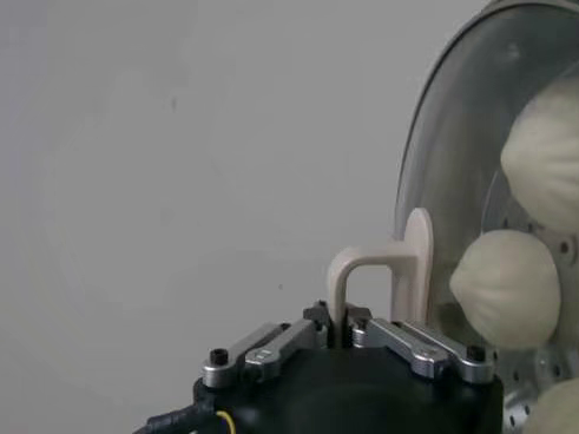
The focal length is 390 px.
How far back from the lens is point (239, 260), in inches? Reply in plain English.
The camera is separated from point (239, 260) by 19.9in.
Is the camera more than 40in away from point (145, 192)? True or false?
false
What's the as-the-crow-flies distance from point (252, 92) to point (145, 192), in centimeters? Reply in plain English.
The direct distance between point (252, 92) and point (145, 192) works out to 18.4cm.
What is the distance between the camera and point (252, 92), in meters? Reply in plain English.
The distance from the camera to point (252, 92) is 0.483m.
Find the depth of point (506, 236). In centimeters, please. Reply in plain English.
The distance between the lens and point (506, 236) is 24.0cm.
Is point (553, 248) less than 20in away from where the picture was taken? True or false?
true
